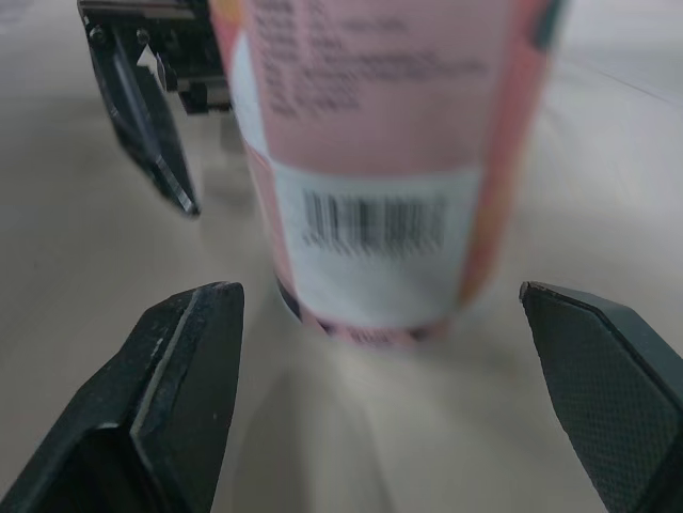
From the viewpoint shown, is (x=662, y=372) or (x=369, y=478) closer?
(x=662, y=372)

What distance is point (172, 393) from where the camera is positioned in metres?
0.059

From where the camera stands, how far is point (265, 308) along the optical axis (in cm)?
11.1

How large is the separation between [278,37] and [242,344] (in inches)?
2.84

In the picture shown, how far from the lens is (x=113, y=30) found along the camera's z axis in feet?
0.442

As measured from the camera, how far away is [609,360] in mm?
68

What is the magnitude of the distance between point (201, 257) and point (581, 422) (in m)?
0.101

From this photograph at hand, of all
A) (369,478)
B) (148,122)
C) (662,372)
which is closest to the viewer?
(662,372)

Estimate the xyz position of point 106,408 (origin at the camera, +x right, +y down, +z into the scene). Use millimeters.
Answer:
(-32, 20, 56)

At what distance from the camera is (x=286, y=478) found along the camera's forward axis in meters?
0.082

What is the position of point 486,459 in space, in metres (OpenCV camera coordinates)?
(0.028, 0.039, 0.080)

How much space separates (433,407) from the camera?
0.090 m

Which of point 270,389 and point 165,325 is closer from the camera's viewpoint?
point 165,325

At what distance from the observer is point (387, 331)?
98 millimetres

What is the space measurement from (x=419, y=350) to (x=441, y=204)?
4.1cm

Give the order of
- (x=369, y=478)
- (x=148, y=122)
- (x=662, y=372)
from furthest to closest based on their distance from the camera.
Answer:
(x=148, y=122) → (x=369, y=478) → (x=662, y=372)

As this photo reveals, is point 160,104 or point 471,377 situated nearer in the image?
point 471,377

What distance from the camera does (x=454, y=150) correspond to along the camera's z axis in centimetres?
6.8

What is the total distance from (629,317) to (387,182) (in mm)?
48

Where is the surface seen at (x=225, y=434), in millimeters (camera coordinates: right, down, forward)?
(-24, 35, 83)

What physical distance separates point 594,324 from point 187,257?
0.103 m

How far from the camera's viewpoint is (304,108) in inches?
2.49
